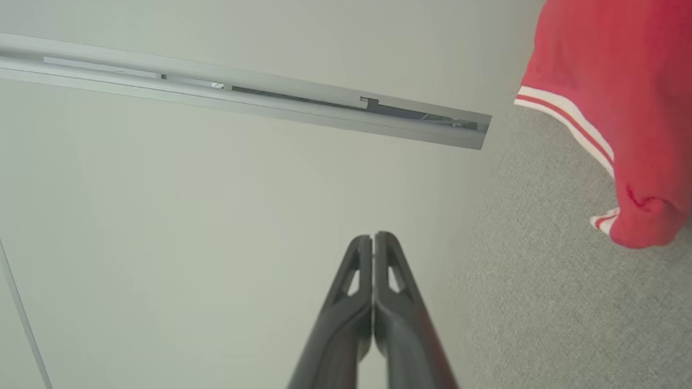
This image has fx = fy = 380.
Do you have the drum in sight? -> no
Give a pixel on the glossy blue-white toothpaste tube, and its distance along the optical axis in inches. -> I can't tell, because I don't see any glossy blue-white toothpaste tube.
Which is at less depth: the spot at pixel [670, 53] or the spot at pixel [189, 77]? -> The spot at pixel [670, 53], it seems.
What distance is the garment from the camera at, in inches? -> That's 5.0 in.
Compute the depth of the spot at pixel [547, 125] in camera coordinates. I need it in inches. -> It's about 11.0 in away.
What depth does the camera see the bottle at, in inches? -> The camera can't see the bottle from here.
